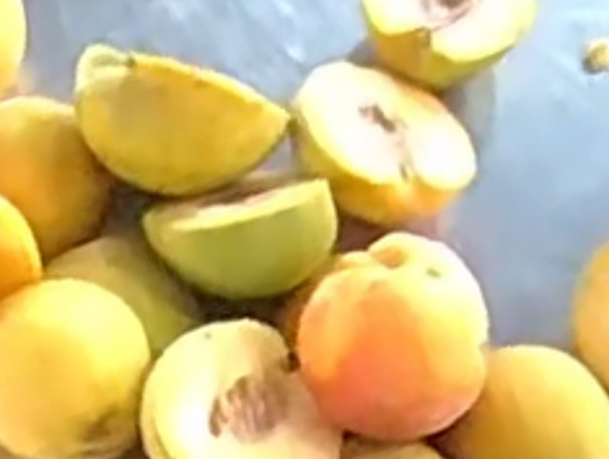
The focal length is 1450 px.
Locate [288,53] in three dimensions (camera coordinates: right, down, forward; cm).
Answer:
(-0.6, -6.4, 53.2)

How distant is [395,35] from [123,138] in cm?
10.8

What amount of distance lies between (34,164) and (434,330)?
0.470 ft

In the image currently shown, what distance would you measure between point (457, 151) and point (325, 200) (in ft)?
0.176

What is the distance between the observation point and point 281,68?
0.530 m

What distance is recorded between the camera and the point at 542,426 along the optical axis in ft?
1.456

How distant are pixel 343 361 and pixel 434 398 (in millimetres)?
28

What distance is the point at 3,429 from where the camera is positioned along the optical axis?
425mm

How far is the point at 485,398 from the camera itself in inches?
17.55

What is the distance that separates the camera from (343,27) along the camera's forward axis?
1.784 ft

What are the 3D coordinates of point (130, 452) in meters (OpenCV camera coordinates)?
(-0.051, 0.066, 0.426)

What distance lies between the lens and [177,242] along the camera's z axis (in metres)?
0.449

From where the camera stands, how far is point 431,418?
16.98 inches

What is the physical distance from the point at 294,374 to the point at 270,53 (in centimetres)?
14.1

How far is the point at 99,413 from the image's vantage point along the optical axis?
0.425 m

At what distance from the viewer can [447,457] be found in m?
0.450

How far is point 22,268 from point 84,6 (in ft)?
0.451

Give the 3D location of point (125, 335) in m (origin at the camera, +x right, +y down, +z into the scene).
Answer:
(-0.054, 0.032, 0.435)
